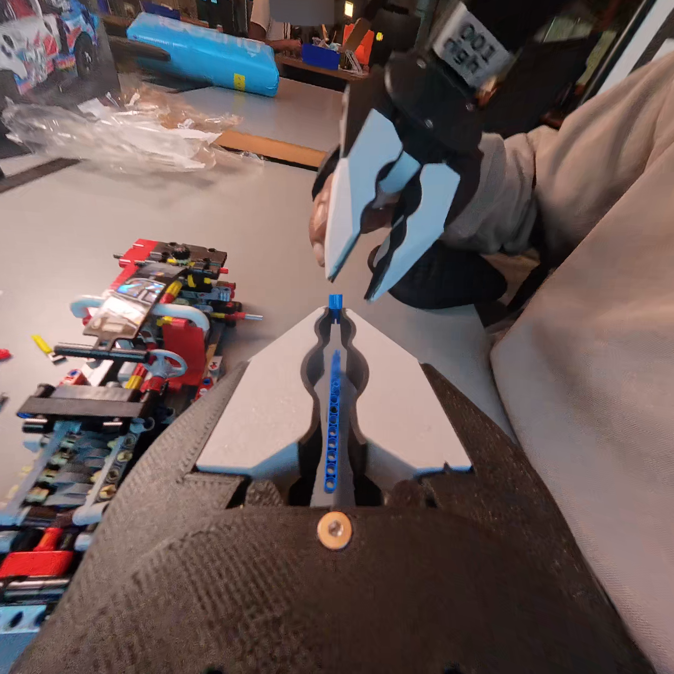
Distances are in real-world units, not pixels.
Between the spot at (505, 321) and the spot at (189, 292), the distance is 14.1 in.
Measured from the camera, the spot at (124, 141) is 14.4 in away.
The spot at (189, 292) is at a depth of 9.9 in.
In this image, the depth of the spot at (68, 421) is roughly 5.7 in.
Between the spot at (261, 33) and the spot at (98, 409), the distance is 120.8 in.
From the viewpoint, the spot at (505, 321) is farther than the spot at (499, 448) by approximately 11.2 in.
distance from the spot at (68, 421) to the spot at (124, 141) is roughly 15.6 in
